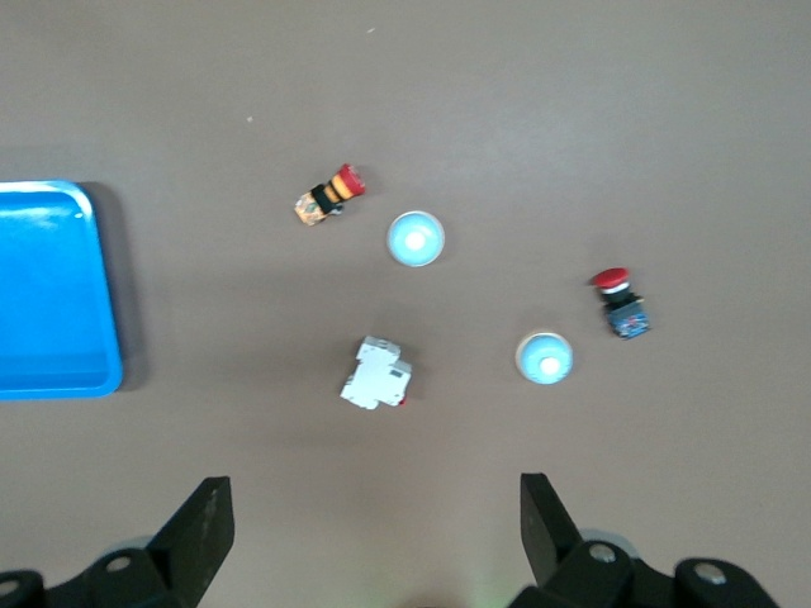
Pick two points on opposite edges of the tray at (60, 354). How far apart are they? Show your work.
Actual size ≈ 26.4 cm
Opposite edges: (61, 181), (61, 397)
Size in the image = 397 - 181 = 216 px
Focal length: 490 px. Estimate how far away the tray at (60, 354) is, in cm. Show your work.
Depth = focal length · actual size / size in the image = 490 · 26.4 / 216 = 59.9 cm
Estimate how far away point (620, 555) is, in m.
0.103
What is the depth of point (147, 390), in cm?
63.3
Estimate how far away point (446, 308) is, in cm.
59.1
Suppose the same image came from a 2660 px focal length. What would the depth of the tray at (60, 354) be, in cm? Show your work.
Depth = focal length · actual size / size in the image = 2660 · 26.4 / 216 = 325.1 cm
